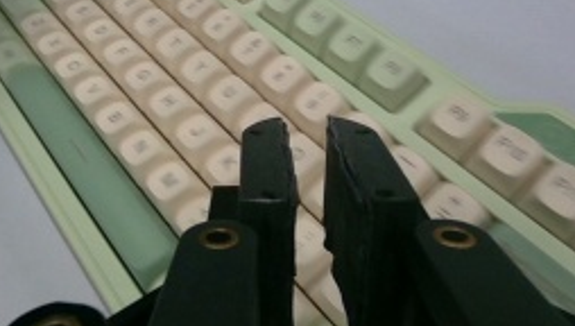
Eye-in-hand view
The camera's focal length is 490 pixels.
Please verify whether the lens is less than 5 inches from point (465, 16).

no

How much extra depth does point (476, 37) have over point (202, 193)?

2.5 inches

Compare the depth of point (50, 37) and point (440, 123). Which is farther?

point (50, 37)

